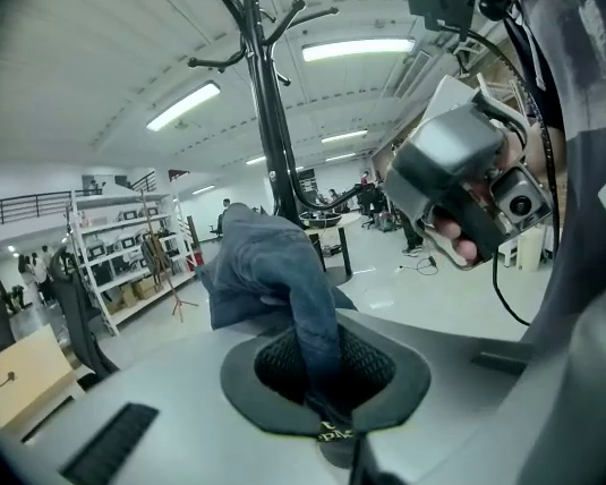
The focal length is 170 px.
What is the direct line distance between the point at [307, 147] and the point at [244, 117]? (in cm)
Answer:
~232cm
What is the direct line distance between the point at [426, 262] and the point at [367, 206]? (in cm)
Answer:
~274cm
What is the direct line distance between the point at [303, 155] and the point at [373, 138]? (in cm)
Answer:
~226cm
